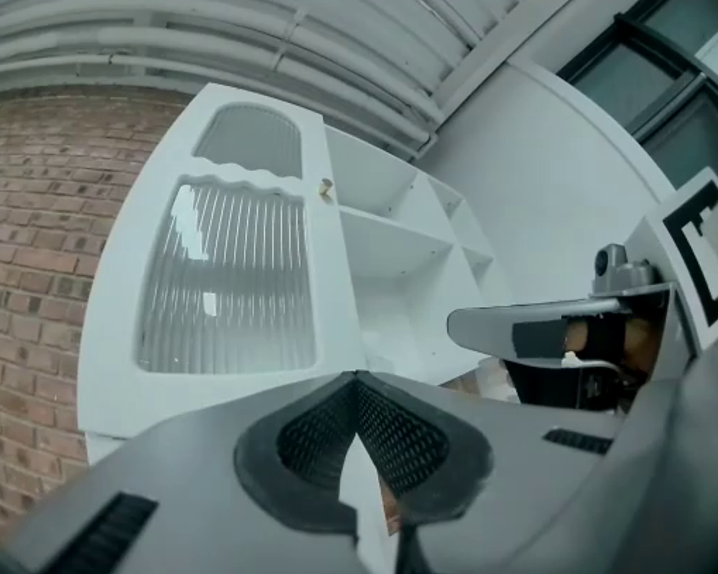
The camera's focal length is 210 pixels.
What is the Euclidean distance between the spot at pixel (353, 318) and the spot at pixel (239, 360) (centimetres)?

13.9 cm

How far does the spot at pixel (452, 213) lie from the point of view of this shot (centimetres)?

86.1 cm

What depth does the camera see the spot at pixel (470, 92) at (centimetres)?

99.4 cm

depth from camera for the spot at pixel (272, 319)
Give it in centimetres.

22.0 cm

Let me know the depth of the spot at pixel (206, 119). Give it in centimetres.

25.3 cm

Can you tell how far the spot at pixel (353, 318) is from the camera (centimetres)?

26.6 cm

